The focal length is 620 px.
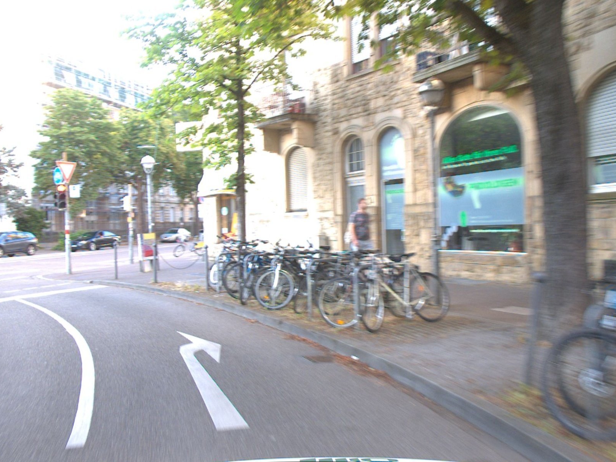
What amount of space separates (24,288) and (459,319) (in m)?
13.3

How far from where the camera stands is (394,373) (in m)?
6.58

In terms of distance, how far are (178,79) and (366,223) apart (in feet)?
19.0

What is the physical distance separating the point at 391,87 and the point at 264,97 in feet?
16.1

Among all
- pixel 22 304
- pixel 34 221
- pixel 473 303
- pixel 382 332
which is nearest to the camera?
pixel 382 332

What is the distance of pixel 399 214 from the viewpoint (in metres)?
16.6

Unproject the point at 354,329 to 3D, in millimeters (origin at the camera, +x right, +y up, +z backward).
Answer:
(646, -1311, -8678)

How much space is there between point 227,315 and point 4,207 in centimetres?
3932

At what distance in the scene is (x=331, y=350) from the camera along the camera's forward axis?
7996 mm

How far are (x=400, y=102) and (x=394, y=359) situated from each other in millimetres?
10449

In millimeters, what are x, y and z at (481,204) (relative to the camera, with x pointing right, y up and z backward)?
(3832, 561, -13663)

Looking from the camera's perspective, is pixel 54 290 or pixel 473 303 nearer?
pixel 473 303

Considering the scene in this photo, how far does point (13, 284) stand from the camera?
19.1 metres

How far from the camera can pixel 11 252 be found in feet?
129

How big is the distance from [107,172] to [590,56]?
186 feet

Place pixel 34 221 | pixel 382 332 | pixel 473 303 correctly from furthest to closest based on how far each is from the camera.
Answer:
pixel 34 221, pixel 473 303, pixel 382 332

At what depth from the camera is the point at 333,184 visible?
1850 centimetres

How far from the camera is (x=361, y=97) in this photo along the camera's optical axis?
17300 millimetres

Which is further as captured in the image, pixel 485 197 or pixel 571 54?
pixel 485 197

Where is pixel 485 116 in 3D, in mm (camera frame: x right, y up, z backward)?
(3989, 2443, -13908)

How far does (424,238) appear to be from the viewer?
50.4 ft

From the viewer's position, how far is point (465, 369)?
6.20 meters

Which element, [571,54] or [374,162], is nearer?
[571,54]
